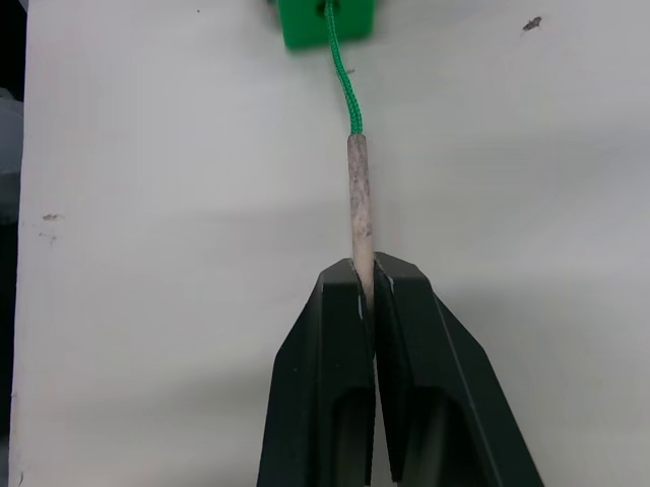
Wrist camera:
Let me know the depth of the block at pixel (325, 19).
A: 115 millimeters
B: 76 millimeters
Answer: A
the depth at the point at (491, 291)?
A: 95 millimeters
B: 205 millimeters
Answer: A
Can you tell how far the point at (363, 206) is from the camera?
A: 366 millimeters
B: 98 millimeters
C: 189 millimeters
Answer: B
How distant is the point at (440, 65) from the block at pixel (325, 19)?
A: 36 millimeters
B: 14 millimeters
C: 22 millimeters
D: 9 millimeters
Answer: A
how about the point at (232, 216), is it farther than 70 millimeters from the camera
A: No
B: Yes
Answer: B
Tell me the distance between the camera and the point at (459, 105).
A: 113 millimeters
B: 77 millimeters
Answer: A
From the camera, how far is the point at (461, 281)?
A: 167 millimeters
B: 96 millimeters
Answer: B
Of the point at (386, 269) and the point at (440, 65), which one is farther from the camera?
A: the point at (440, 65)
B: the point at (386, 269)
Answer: A
